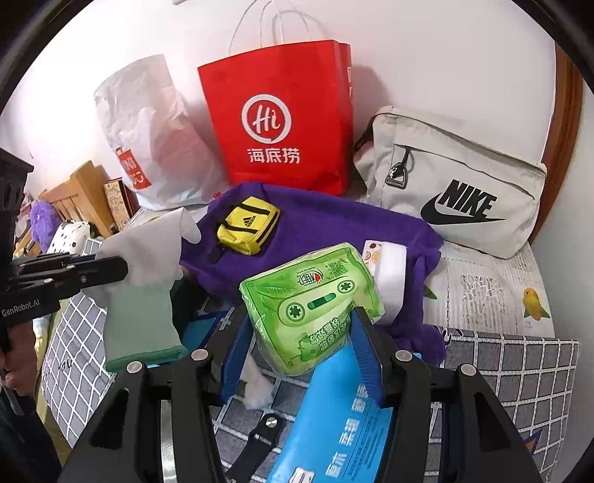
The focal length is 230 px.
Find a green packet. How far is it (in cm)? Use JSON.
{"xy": [300, 304], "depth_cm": 11.0}
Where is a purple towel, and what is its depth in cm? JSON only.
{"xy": [314, 220], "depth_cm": 36.3}
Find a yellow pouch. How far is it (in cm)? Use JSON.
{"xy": [248, 225], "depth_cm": 33.9}
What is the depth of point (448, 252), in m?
0.30
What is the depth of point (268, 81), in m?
0.26
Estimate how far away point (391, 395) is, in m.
0.06
